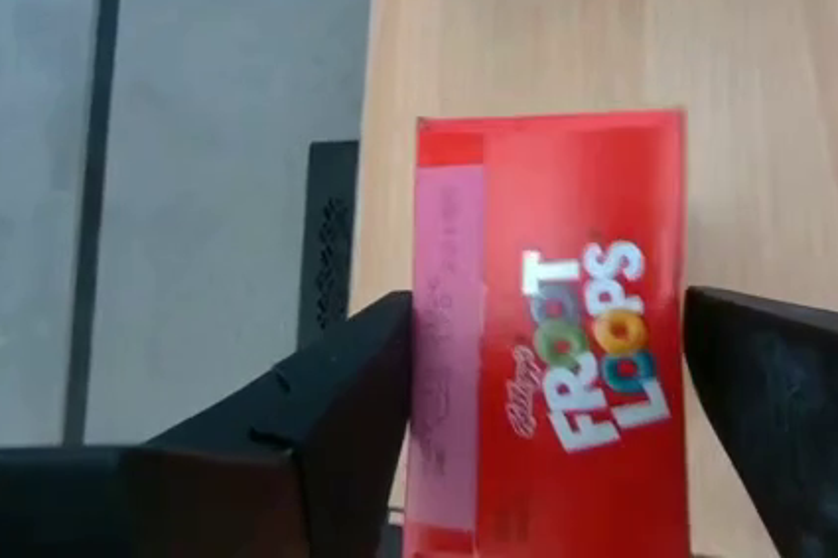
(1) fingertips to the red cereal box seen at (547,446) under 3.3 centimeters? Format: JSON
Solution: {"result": true}
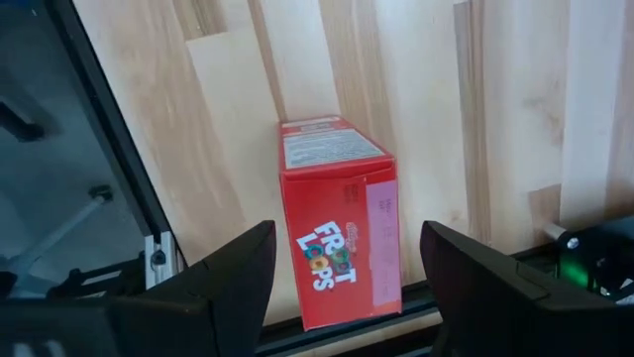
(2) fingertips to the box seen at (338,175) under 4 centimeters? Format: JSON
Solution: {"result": true}
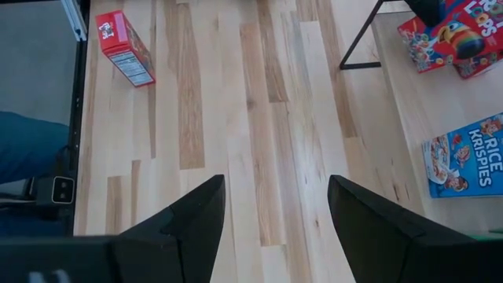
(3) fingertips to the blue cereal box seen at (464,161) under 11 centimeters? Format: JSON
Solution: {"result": false}
